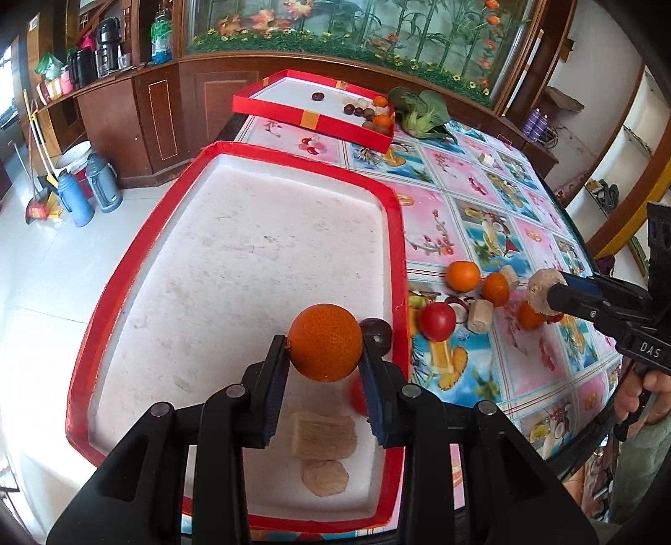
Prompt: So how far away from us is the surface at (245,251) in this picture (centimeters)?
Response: 20.2 cm.

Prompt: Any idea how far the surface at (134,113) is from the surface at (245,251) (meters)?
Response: 1.331 m.

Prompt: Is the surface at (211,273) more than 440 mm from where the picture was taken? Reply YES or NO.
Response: NO.

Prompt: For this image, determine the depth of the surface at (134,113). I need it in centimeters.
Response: 83.4 cm.

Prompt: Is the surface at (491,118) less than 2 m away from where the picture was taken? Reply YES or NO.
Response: YES.

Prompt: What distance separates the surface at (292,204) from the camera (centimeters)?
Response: 24.4 cm.

